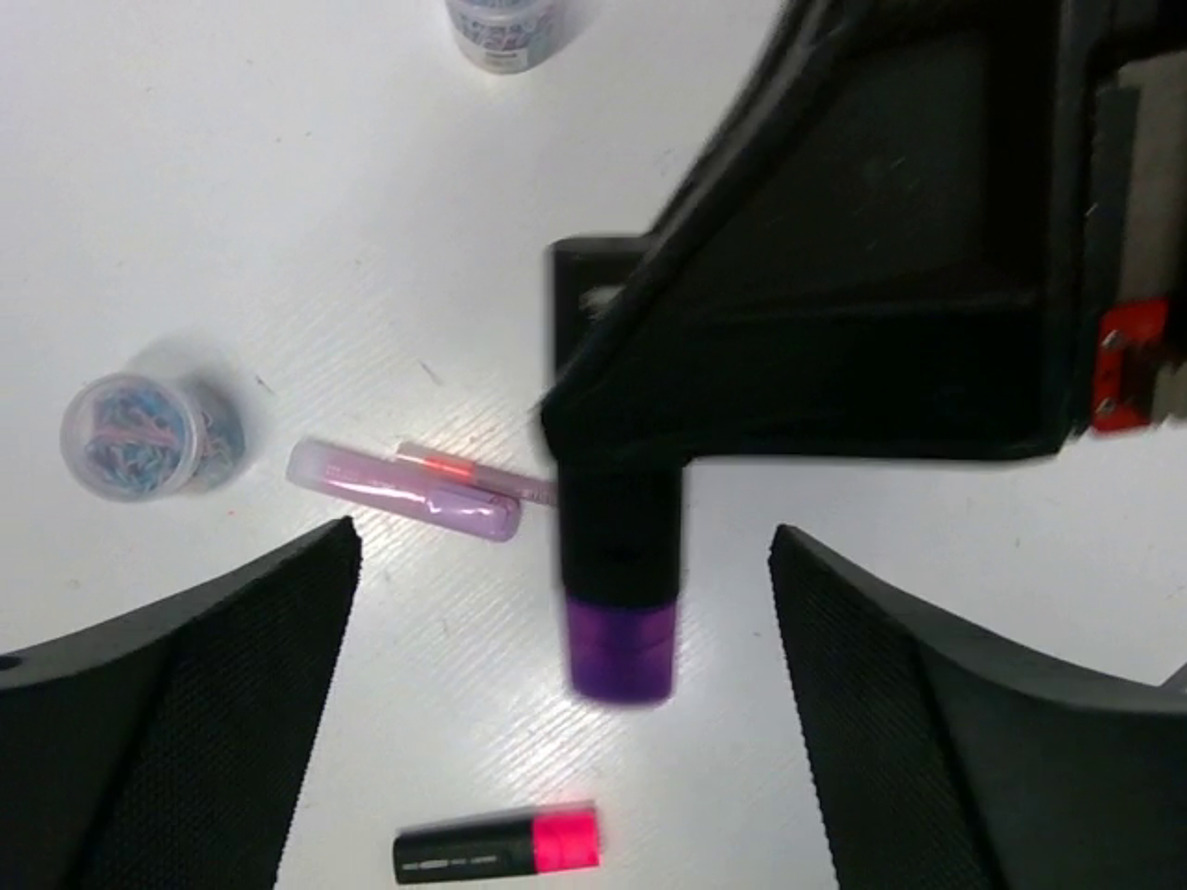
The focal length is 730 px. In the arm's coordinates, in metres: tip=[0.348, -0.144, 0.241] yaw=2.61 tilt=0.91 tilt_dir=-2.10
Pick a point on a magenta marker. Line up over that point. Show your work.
Magenta marker: pixel (394, 486)
Going straight down, the gripper lands at: (561, 535)
Gap right in the image ≈ -0.094 m
Gap up in the image ≈ 0.004 m
Image right, in the arm's axes = (cos(yaw), sin(yaw)) = (cos(2.61), sin(2.61)) = (-0.862, 0.507)
Image up, in the arm's axes = (-sin(yaw), cos(yaw)) = (-0.507, -0.862)
Move = gap right × image right + gap up × image up = -0.094 × (-0.862, 0.507) + 0.004 × (-0.507, -0.862) = (0.079, -0.051) m
New position = tip + move = (0.348, -0.144) + (0.079, -0.051) = (0.427, -0.195) m
Length of the move = √(0.079² + (-0.051)²) = 0.094 m
Lined up already (within 0.02 m)? 0.094 ≥ 0.02, so no
